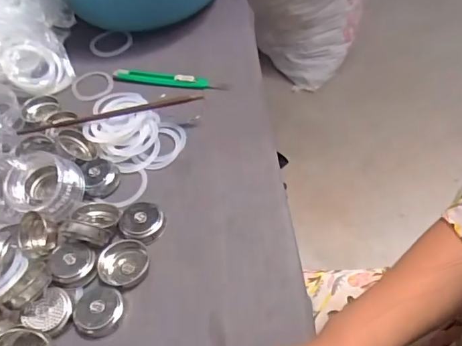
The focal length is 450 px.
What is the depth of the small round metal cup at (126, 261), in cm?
41.0
